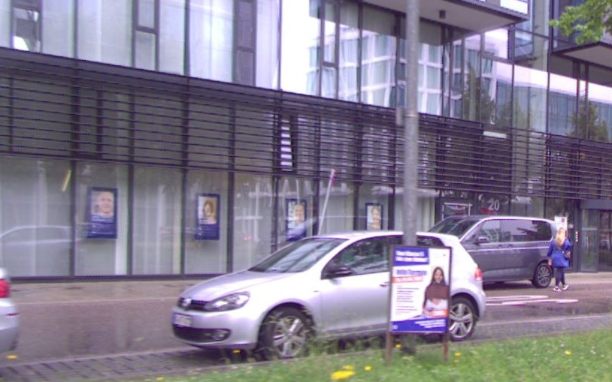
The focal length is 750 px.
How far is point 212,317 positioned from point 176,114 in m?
12.6

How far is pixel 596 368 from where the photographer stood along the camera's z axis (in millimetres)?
7084

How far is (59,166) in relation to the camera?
1889cm

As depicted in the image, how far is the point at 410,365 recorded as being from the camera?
7.14 metres

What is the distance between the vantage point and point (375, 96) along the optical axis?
23247 millimetres

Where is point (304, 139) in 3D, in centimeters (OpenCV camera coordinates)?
(3, -137, 2127)

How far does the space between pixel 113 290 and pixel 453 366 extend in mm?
11073

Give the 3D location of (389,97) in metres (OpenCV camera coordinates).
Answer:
(2.62, -2.83, 23.51)

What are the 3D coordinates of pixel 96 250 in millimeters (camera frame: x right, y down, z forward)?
(-4952, 1418, 19227)

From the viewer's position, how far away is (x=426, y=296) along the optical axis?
7587mm

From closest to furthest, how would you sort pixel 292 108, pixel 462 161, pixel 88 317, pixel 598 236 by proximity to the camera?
pixel 88 317, pixel 292 108, pixel 462 161, pixel 598 236

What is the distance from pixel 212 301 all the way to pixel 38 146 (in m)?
11.0

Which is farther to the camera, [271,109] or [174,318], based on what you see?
[271,109]

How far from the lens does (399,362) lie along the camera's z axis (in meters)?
7.31

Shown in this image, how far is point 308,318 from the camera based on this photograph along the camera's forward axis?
737cm

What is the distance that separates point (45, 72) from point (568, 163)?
17.5 metres

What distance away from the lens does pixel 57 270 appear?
1869 cm

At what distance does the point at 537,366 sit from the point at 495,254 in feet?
38.2

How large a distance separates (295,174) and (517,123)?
10.9m

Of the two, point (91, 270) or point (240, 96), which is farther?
point (240, 96)

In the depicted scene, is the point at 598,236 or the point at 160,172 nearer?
the point at 160,172

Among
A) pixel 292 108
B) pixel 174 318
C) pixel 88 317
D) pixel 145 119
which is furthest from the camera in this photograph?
pixel 292 108

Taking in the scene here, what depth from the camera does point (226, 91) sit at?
2039 centimetres
